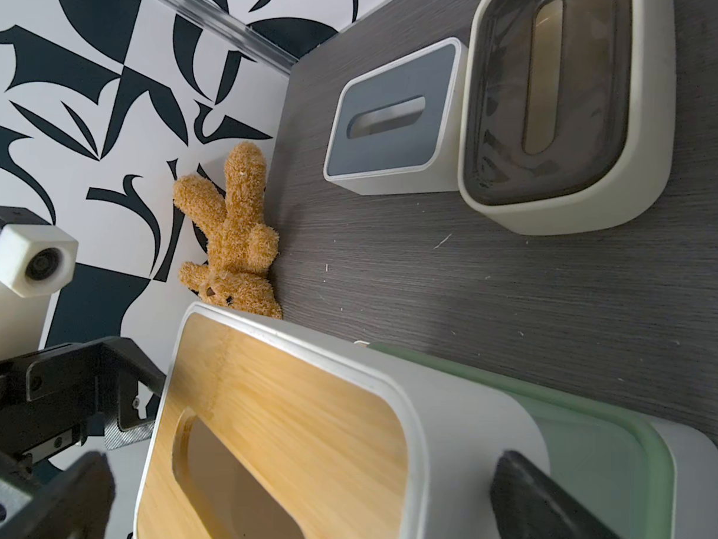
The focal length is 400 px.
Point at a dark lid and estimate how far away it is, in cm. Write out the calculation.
Location: (550, 66)
Endpoints: (469, 61), (630, 69)
Apparent span = √((630 - 469)² + (69 - 61)²) = 161 px
Real span ≈ 11.6 cm
Depth = focal length × real span / apparent span = 400 × 11.6 / 161 = 28.8 cm
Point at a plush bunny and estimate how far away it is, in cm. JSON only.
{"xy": [231, 282], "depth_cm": 62.6}
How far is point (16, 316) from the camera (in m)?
0.23
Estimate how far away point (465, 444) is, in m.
0.09
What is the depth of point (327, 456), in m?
0.11
